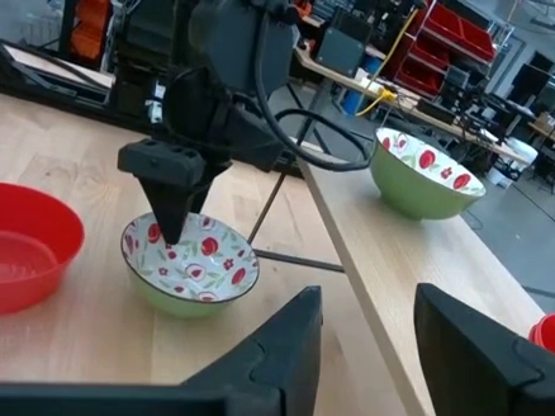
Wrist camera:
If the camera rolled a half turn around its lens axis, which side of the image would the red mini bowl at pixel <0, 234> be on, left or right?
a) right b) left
a) right
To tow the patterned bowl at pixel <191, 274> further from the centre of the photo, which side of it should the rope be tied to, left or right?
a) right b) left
b) left
